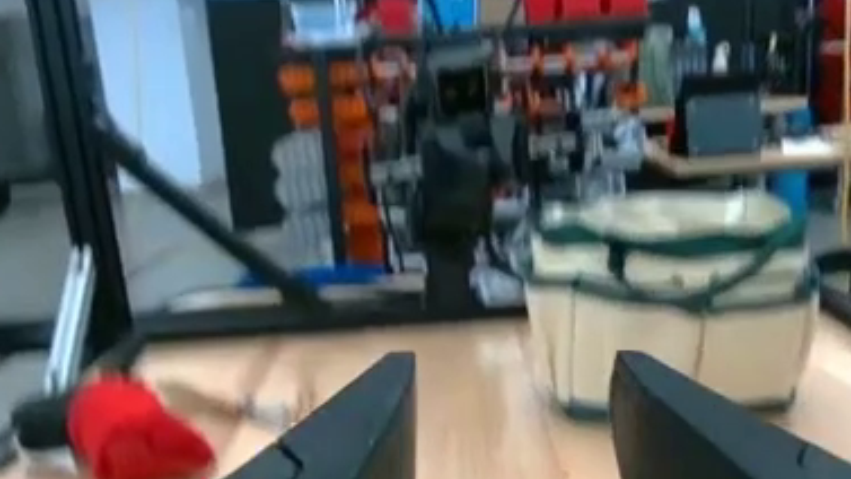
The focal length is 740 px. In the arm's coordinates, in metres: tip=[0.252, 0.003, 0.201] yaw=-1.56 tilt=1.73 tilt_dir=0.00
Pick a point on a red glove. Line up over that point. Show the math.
Red glove: pixel (143, 450)
Going straight down, the gripper lands: below the image
Gap right in the image ≈ -0.216 m
Gap up in the image ≈ 0.335 m
Image right, in the arm's axes = (cos(yaw), sin(yaw)) = (cos(-1.56), sin(-1.56)) = (0.011, -1.000)
Image up, in the arm's axes = (-sin(yaw), cos(yaw)) = (1.000, 0.011)
Move = gap right × image right + gap up × image up = -0.216 × (0.011, -1.000) + 0.335 × (1.000, 0.011) = (0.333, 0.220) m
Target = tip + move = (0.252, 0.003) + (0.333, 0.220) = (0.585, 0.223) m
Length of the move = √(0.333² + 0.220²) = 0.399 m
Already lined up (within 0.02 m)? 0.399 ≥ 0.02, so no
